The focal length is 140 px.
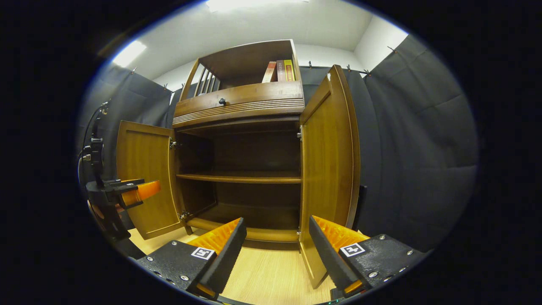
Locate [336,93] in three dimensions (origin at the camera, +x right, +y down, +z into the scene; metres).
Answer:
(0.087, -0.095, 0.151)

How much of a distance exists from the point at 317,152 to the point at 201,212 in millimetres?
743

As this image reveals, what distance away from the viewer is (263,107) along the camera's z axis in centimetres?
43.3

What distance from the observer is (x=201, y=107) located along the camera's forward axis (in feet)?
1.560

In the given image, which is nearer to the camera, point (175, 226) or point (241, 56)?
point (175, 226)

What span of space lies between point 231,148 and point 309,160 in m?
0.618

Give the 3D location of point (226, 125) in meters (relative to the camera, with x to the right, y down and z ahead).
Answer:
(-0.171, -0.131, 0.477)

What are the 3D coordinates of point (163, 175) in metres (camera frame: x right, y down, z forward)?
(-0.480, 0.099, 0.454)

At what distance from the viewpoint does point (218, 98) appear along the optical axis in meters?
0.469

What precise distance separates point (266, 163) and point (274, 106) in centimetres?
44.9

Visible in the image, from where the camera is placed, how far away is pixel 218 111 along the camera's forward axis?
1.514ft

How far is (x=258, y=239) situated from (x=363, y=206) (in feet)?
1.566

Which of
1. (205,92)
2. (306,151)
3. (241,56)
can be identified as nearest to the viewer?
(306,151)

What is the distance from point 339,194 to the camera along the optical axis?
162 millimetres

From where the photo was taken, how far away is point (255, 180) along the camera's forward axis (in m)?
0.444

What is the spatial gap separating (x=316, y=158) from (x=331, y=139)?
0.321ft

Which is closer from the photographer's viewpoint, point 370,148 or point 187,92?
point 187,92

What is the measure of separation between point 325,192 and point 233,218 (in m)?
0.604

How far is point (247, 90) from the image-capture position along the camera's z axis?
1.483 feet

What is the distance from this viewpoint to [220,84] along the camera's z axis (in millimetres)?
910

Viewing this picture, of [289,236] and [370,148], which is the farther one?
[370,148]

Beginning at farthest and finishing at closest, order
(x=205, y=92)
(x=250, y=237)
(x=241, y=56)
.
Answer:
(x=205, y=92) → (x=241, y=56) → (x=250, y=237)

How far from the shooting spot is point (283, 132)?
78.9cm
